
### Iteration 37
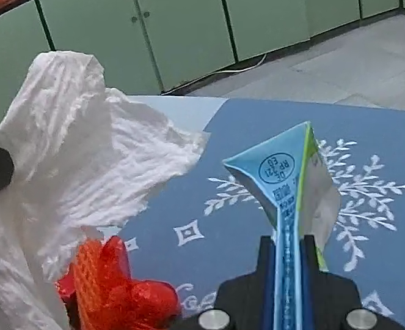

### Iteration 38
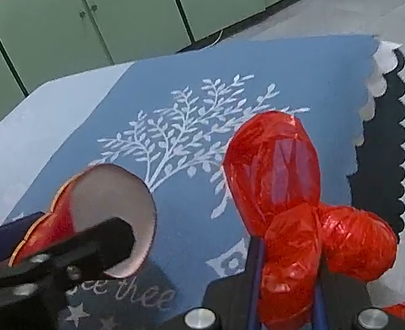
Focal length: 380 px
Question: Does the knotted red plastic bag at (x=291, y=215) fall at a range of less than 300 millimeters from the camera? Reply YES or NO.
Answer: YES.

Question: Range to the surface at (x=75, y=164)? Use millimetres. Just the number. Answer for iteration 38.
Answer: 366

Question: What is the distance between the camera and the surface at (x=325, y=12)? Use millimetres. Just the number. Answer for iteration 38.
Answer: 1781

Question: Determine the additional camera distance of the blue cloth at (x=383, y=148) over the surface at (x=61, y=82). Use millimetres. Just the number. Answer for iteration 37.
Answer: 219

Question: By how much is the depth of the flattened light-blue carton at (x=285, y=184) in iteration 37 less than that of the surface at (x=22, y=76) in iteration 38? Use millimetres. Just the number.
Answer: 1419

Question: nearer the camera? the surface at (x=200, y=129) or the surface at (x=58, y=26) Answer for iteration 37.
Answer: surface at (x=200, y=129)

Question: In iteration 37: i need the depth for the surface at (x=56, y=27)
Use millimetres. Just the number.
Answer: 1506

